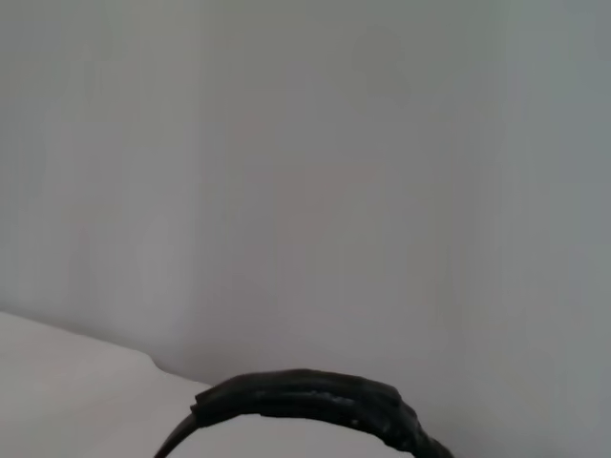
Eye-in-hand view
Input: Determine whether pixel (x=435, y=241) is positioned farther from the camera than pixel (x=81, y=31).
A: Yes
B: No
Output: B
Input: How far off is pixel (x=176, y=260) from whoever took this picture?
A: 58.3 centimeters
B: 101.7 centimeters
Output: A
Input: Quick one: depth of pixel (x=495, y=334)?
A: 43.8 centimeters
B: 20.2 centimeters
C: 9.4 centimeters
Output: A
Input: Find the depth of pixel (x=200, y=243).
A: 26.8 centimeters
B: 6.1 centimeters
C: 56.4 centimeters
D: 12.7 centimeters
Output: C
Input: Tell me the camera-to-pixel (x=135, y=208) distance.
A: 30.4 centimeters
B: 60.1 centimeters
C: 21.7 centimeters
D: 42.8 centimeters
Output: B
